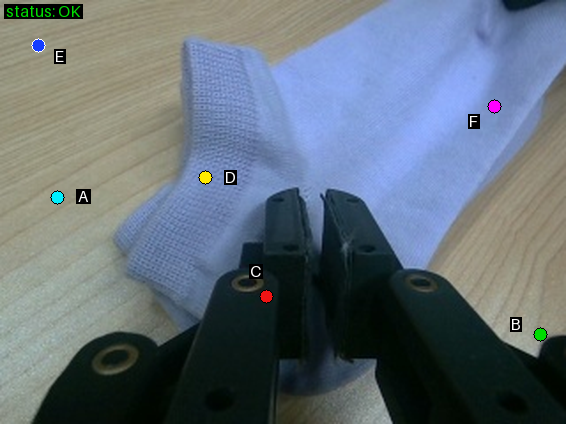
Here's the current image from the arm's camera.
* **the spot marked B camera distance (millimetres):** 112
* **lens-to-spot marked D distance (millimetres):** 98
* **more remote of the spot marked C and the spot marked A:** spot marked A
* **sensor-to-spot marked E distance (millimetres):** 139
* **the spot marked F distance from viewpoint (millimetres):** 146
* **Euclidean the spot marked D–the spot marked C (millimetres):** 44
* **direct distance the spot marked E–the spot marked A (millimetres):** 68
